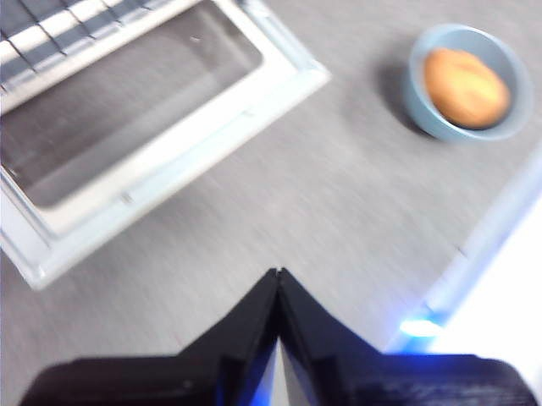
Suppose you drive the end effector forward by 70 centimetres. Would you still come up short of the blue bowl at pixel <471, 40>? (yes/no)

no

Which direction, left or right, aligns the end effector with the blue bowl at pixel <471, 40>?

right

